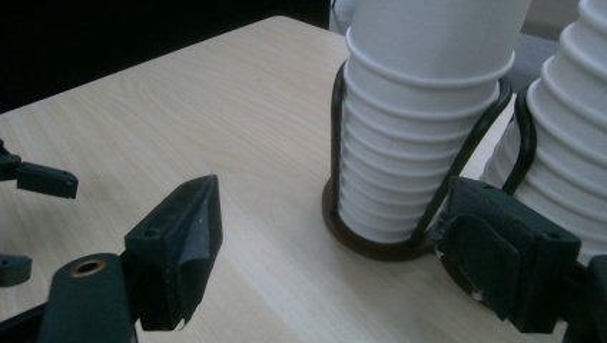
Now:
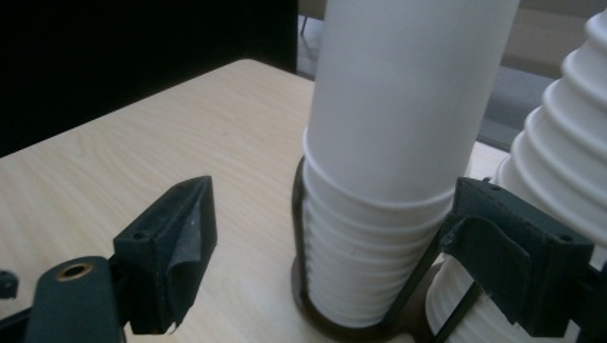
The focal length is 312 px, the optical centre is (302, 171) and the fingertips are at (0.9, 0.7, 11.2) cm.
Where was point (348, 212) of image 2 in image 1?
[388, 99]
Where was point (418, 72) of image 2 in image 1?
out of view
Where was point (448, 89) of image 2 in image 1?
out of view
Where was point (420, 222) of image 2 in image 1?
[459, 107]
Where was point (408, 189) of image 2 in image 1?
[450, 64]
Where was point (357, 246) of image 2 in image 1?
[394, 138]
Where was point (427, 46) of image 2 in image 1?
out of view
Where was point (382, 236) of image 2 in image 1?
[421, 123]
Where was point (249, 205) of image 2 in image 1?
[283, 141]
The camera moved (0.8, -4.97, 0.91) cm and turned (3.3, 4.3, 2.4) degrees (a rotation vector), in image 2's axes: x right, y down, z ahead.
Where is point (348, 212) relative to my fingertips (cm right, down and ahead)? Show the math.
Match in image 1: (388, 99)
Lens distortion: small
Corrected for the turn = (388, 99) rotated by (-3.3, -4.3, -2.4) degrees = (360, 116)
Shift in y = 116 - 212 = -96 px
Pixels from centre = 116 - 171 = -55 px
Depth = (focal length * move down - pixels from centre * move ahead) / shift = (312 * (-4.97) - (-55) * 0.91) / (-96) = (-1550.64 - (-50.05)) / (-96) = -1500.59 / (-96) = 15.6 cm
Right of the camera = (x - centre x) * depth / focal length = (348 - 302) * 15.6 / 312 = 2.3 cm
Down from the camera = (y - centre y) * depth / focal length = (212 - 171) * 15.6 / 312 = 2.1 cm
Offset = (right, down, depth) - fingertips = (2.3, 2.1, 15.6) - (0.9, 0.7, 11.2) = (1.4, 1.4, 4.4) cm
Is that point where the fingertips would close? no
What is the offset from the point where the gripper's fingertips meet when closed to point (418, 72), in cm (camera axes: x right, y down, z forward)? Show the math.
Match in image 1: out of view, so can't triangulate
Estimated depth: about 11.2 cm
Right of the camera = (x - centre x) * depth / focal length = (418 - 302) * 11.2 / 312 = 4.2 cm
Down from the camera = (y - centre y) * depth / focal length = (72 - 171) * 11.2 / 312 = -3.6 cm
Offset = (right, down, depth) - fingertips = (4.2, -3.6, 11.2) - (0.9, 0.7, 11.2) = (3.3, -4.3, 0.0) cm
Is that point where the fingertips would close? no
